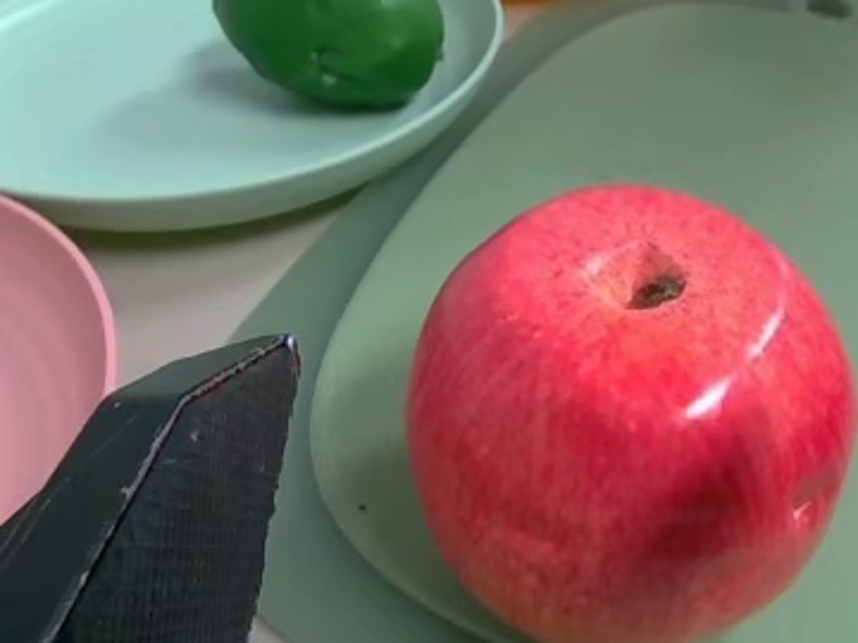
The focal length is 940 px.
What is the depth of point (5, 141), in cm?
27.7
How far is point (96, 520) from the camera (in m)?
0.06
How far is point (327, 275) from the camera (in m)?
0.24
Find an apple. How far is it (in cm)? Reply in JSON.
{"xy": [630, 410], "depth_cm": 13.3}
